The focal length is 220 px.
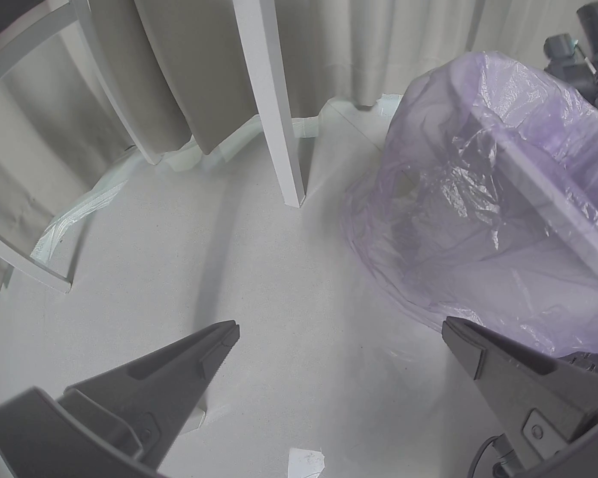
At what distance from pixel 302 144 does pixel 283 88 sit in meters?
0.25

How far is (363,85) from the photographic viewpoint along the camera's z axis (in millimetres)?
389

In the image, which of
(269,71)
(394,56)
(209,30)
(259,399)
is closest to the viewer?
(269,71)

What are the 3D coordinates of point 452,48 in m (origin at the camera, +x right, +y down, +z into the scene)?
(0.378, -0.486, 0.356)

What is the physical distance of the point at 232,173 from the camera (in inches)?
16.48

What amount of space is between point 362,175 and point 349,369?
0.30m

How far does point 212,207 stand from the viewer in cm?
38.0

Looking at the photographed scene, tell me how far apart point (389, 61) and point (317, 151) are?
276mm

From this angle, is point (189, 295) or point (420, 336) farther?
point (189, 295)

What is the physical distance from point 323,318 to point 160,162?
50.3 centimetres

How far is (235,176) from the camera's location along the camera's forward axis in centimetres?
41.2

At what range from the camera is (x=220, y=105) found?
0.39m

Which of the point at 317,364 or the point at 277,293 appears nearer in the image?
the point at 317,364

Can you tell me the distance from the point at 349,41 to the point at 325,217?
350 millimetres

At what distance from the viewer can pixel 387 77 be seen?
410 millimetres

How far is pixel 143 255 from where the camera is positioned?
35.5 centimetres

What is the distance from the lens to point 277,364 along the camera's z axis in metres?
0.25

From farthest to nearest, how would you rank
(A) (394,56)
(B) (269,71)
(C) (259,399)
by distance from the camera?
(A) (394,56) > (C) (259,399) > (B) (269,71)

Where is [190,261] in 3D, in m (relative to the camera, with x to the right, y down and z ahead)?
(-0.167, 0.036, 0.334)

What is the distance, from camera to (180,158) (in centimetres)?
46.8

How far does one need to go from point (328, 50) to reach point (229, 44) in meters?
0.19

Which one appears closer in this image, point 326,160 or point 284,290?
point 284,290

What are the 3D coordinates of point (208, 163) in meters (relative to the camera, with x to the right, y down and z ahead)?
(-0.196, -0.155, 0.447)
